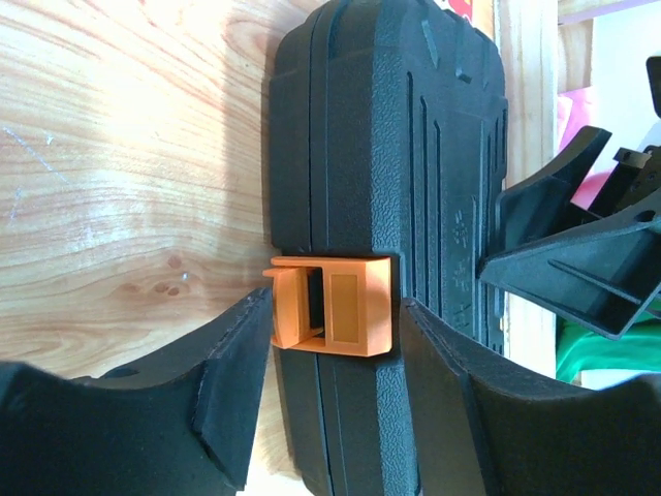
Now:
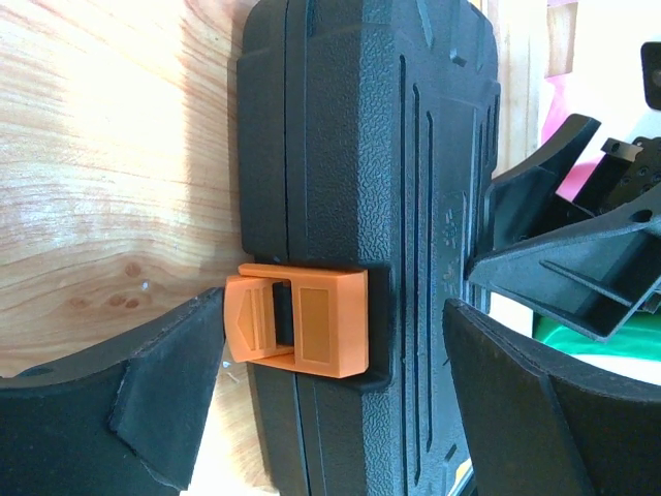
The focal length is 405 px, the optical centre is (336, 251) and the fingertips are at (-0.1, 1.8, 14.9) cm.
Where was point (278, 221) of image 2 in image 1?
[302, 216]
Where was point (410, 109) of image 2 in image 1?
[418, 117]
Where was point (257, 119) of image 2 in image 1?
[286, 130]
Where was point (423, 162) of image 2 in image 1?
[432, 165]
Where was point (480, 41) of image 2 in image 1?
[486, 61]
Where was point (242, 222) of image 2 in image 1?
[271, 220]
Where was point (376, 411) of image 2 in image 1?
[389, 387]
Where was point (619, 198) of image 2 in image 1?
[627, 203]
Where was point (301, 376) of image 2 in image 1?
[326, 358]
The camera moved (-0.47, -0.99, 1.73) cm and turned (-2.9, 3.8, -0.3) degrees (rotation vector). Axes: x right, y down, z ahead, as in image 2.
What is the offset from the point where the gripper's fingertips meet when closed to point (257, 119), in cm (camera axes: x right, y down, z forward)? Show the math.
In image 1: (286, 130)
Lens distortion: small, but the point shifts too little to triangulate reliably
Estimated depth ≈ 14.4 cm
Right of the camera = (x − centre x) × depth / focal length = (257 − 336) × 14.4 / 405 = -2.8 cm
Down from the camera = (y − centre y) × depth / focal length = (119 − 251) × 14.4 / 405 = -4.7 cm
From the fingertips = (right, down, depth) − fingertips = (-2.8, -4.7, 14.4) − (-0.1, 1.8, 14.9) = (-2.7, -6.5, -0.5) cm
Between the fingers? no
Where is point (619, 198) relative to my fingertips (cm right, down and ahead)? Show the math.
In image 1: (627, 203)
Lens distortion: small
Corrected for the turn = (627, 203) rotated by (2.9, -3.8, 0.3) degrees = (590, 186)
Parallax in x = 590 − 619 = -29 px
Pixels from centre = 590 − 336 = 254 px
Depth = (focal length × move right − pixels from centre × move ahead) / parallax = (405 × (-0.47) − 254 × 1.73) / (-29) = (-190.35 − 439.42) / (-29) = -629.77 / (-29) = 21.7 cm
Right of the camera ≈ 15.4 cm
Down from the camera ≈ -2.9 cm
From the fingertips = (right, down, depth) − fingertips = (15.4, -2.9, 21.7) − (-0.1, 1.8, 14.9) = (15.5, -4.7, 6.8) cm
Between the fingers? no
